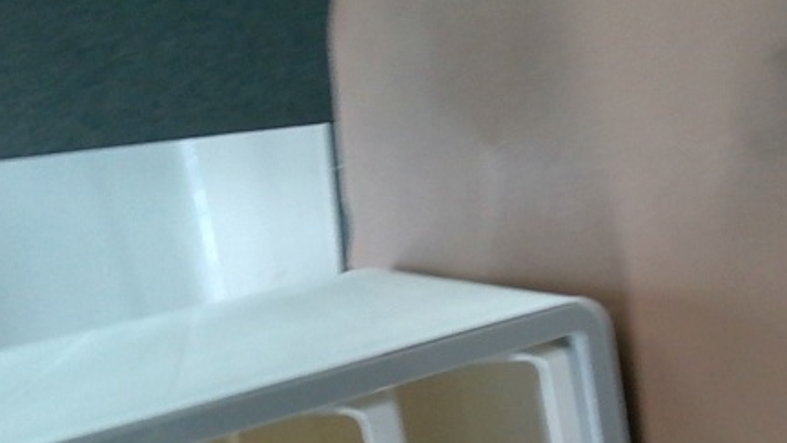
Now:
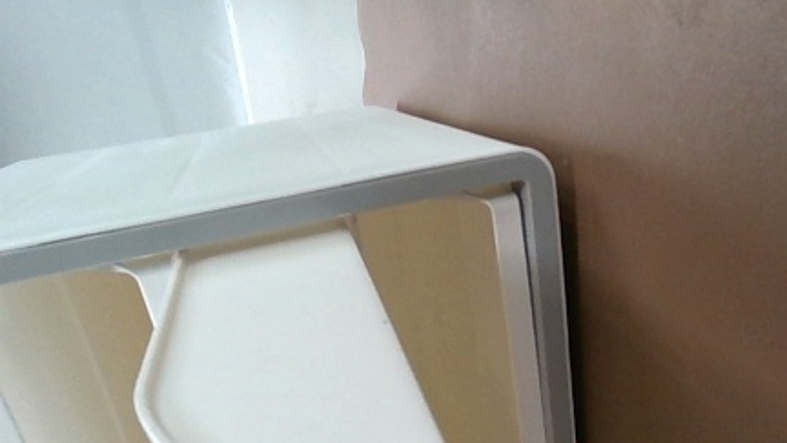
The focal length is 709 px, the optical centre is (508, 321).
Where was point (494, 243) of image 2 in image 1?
[541, 403]
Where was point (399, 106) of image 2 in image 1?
[397, 266]
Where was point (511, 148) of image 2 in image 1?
[558, 300]
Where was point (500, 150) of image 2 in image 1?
[546, 303]
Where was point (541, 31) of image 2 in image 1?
[574, 178]
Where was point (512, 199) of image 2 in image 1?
[561, 353]
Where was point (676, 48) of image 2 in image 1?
[759, 178]
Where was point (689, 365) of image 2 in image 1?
out of view
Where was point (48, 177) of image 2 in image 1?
[28, 369]
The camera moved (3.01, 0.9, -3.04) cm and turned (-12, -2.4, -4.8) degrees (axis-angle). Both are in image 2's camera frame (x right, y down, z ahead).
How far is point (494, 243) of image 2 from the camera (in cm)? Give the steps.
In image 1: (541, 403)
Lens distortion: small
Corrected for the turn = (541, 403) rotated by (12, 2.4, 4.8) degrees = (570, 258)
Disparity in x = 570 - 494 = 76 px
Pixels from centre = 570 - 508 = 62 px
Depth = (focal length * move right - pixels from centre * move ahead) / disparity = (709 * 3.01 - 62 * (-3.04)) / 76 = (2134.09 - (-188.48)) / 76 = 2322.57 / 76 = 30.6 cm
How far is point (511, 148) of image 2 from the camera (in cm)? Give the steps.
In image 1: (558, 300)
Lens distortion: small
Corrected for the turn = (558, 300) rotated by (12, 2.4, 4.8) degrees = (598, 154)
Disparity in x = 598 - 511 = 87 px
Pixels from centre = 598 - 508 = 90 px
Depth = (focal length * move right - pixels from centre * move ahead) / disparity = (709 * 3.01 - 90 * (-3.04)) / 87 = (2134.09 - (-273.6)) / 87 = 2407.69 / 87 = 27.7 cm
